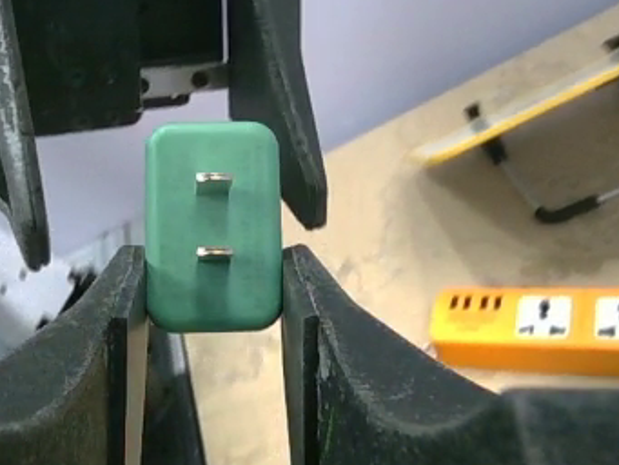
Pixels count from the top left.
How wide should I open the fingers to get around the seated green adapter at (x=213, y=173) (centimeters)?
2.6
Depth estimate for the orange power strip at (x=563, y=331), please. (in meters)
0.469
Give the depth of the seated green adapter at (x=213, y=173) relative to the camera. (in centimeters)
13.6
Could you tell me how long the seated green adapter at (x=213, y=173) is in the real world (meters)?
0.040
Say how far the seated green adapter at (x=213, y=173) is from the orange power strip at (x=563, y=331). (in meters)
0.416
